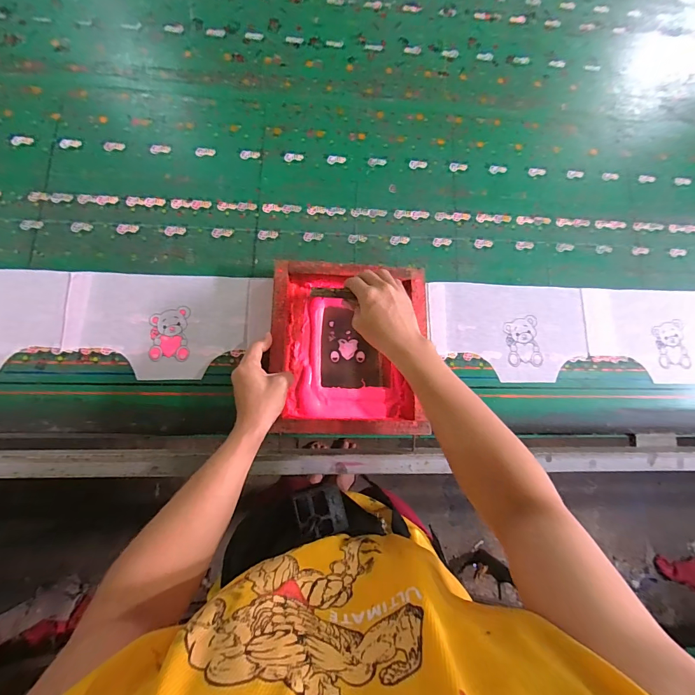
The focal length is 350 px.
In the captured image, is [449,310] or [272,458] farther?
[449,310]

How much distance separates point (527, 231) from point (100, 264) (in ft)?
2.414

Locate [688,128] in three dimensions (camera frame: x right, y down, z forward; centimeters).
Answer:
(68.2, -43.8, 70.9)

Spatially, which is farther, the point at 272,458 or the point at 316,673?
the point at 272,458

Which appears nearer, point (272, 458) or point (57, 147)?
point (272, 458)

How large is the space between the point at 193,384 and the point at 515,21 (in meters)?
0.938

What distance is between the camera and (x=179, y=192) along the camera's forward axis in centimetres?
61.1

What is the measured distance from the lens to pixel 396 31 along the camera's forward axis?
69.5 cm

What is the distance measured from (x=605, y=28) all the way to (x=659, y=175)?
0.336 m

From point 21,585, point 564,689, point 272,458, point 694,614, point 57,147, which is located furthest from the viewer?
point 694,614

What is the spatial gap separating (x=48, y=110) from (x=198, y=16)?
0.324 metres

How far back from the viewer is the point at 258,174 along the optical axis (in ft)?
2.056

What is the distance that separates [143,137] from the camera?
2.035ft

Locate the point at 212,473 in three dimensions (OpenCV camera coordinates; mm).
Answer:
(-162, 151, 425)

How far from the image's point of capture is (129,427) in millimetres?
551

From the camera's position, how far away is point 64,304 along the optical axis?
55.8cm

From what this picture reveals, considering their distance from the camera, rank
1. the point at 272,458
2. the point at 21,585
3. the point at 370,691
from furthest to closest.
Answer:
the point at 21,585
the point at 272,458
the point at 370,691

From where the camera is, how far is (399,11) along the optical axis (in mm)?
704

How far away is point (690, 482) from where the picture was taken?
143.2 centimetres

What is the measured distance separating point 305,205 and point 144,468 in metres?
0.497

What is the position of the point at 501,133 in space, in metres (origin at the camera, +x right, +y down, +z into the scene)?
(0.290, -0.403, 0.671)

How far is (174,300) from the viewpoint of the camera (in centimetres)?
57.4

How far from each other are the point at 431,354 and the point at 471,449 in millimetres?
120
